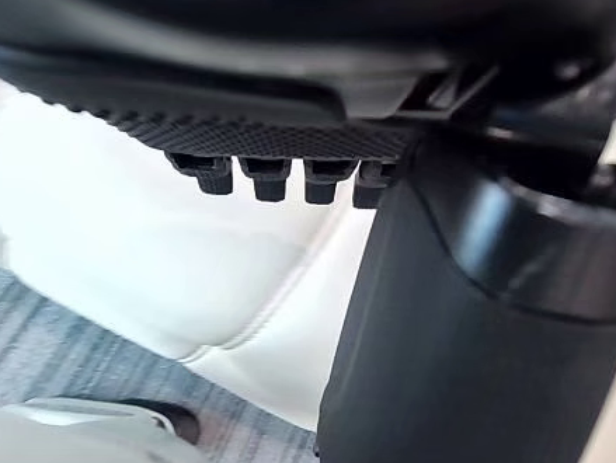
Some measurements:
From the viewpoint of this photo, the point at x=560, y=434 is 6 cm away.
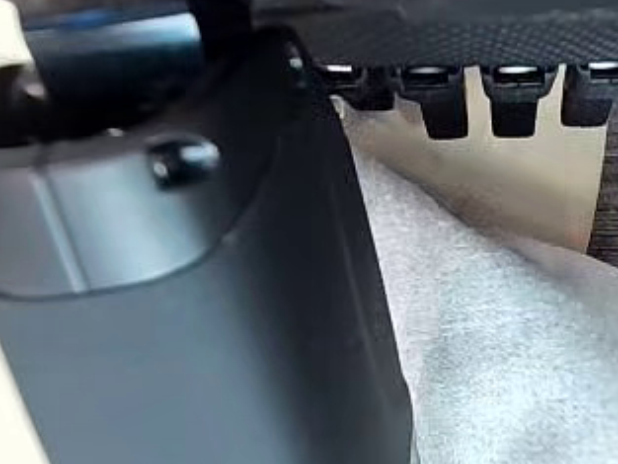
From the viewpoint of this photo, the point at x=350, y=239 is 7 cm away.
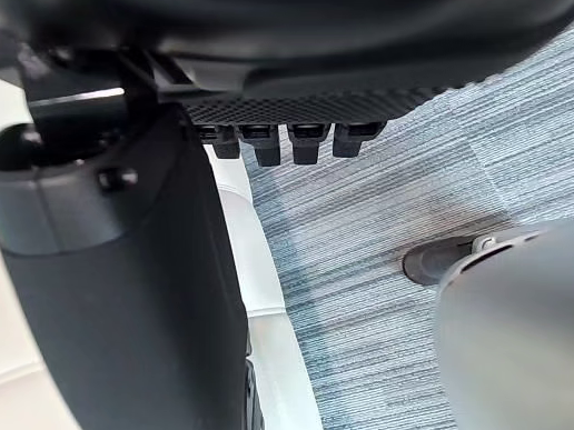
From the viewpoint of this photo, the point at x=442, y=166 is 60 cm away.
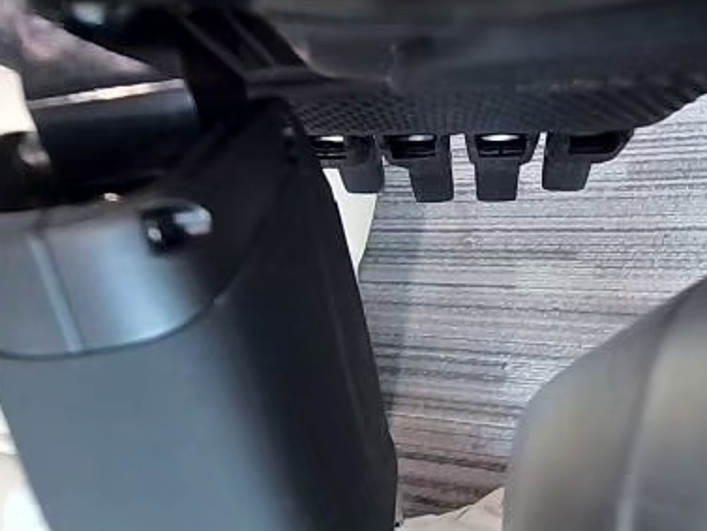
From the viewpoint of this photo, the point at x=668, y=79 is 6 cm away.
